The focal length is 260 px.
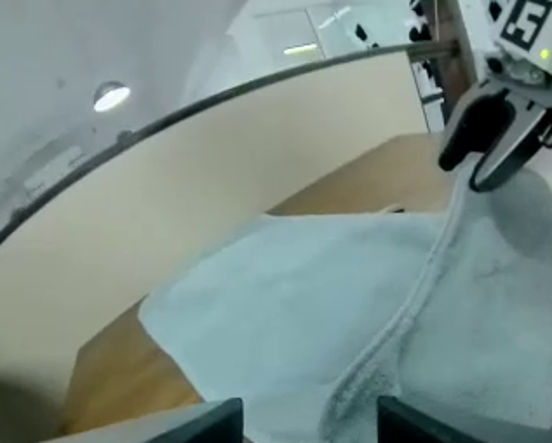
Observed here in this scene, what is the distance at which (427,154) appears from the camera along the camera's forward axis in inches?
20.28

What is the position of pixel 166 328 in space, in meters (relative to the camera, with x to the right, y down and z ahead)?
(-0.161, 0.147, 0.345)

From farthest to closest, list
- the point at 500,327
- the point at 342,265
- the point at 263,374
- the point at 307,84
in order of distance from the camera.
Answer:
the point at 307,84
the point at 342,265
the point at 263,374
the point at 500,327

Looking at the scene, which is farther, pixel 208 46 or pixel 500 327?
pixel 208 46

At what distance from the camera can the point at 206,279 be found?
423 mm

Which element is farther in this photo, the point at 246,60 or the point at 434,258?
the point at 246,60

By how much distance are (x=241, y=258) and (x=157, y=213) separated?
0.212 meters

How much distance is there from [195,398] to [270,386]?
85 millimetres

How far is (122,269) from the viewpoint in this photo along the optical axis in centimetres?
48.7

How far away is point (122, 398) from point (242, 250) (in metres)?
0.290

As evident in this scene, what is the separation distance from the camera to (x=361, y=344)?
0.176m

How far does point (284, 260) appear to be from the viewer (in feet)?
1.162

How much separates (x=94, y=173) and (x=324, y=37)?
4015 mm

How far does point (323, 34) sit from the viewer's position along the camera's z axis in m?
3.409

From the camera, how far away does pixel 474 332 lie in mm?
138

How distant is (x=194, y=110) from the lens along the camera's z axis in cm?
52.6

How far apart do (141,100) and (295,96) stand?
464.3cm

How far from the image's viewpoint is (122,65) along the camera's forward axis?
3.463 metres

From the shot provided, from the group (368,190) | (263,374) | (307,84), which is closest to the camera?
(263,374)

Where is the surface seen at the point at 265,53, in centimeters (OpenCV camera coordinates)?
(-16.0, -200.8, 299.0)

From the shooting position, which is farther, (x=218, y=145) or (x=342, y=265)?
(x=218, y=145)

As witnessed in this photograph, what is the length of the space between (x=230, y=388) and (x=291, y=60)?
3.926 metres

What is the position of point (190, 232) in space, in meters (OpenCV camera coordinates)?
(-0.178, 0.020, 0.544)
